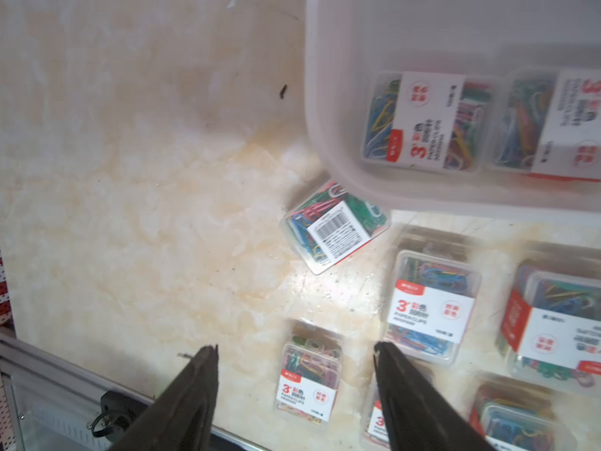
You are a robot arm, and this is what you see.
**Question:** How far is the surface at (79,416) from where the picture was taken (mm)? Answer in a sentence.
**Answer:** Seen from the camera, the surface at (79,416) lies at a depth of 349 millimeters.

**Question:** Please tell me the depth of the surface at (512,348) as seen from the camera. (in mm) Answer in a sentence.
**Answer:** The scene depth at the surface at (512,348) is 171 millimeters.

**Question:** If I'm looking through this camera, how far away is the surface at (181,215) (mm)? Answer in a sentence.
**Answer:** The distance between the lens and the surface at (181,215) is 238 millimeters.

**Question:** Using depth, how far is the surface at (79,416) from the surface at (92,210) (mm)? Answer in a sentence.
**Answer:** The direct distance between the surface at (79,416) and the surface at (92,210) works out to 290 millimeters.

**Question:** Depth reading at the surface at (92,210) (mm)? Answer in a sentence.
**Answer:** The depth of the surface at (92,210) is 265 millimeters.

